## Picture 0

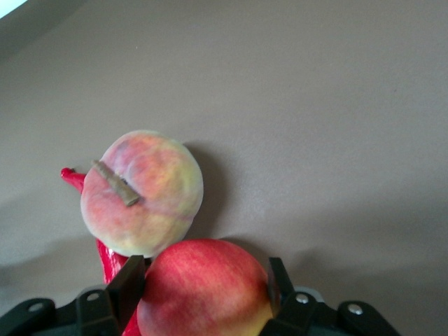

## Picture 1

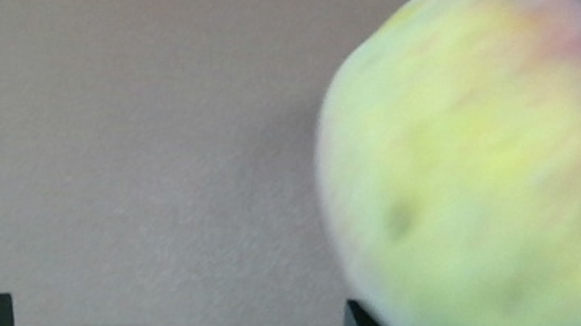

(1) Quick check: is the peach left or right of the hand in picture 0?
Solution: left
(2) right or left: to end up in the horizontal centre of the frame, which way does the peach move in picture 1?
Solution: left
